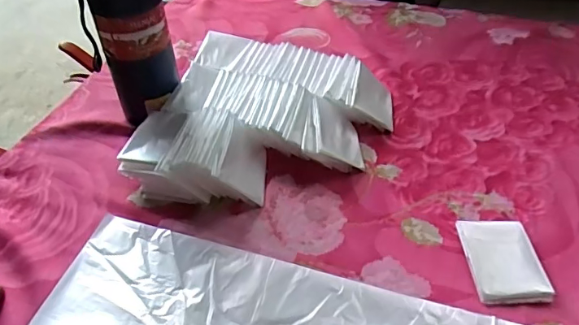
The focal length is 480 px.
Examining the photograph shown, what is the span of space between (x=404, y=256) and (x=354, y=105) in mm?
192

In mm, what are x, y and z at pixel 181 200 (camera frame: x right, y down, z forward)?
(-113, 40, 505)

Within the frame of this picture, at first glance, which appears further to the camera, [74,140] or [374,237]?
[74,140]

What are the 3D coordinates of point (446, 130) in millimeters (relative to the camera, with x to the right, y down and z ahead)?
(189, -39, 581)

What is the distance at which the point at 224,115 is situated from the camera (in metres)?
0.526

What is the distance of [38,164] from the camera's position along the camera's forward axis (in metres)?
0.546

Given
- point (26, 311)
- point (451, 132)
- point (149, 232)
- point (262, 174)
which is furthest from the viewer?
point (451, 132)

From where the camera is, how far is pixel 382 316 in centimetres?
40.8

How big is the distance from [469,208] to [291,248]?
19.0cm

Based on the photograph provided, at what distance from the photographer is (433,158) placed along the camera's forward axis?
21.48 inches

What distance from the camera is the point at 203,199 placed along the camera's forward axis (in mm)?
500

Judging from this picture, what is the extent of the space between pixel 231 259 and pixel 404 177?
208 millimetres

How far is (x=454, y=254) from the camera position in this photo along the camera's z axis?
457 millimetres

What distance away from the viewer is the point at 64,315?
40.9cm

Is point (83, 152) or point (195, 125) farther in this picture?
point (83, 152)

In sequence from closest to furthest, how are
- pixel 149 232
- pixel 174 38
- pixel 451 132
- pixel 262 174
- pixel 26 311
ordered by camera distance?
pixel 26 311 → pixel 149 232 → pixel 262 174 → pixel 451 132 → pixel 174 38

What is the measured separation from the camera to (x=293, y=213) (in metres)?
0.492

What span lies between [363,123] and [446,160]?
0.107 meters

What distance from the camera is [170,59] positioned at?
57.2 centimetres

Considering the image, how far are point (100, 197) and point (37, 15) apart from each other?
69.03 inches

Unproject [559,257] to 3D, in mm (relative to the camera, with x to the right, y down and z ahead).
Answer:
(252, 88, 450)

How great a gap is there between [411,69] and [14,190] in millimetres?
515
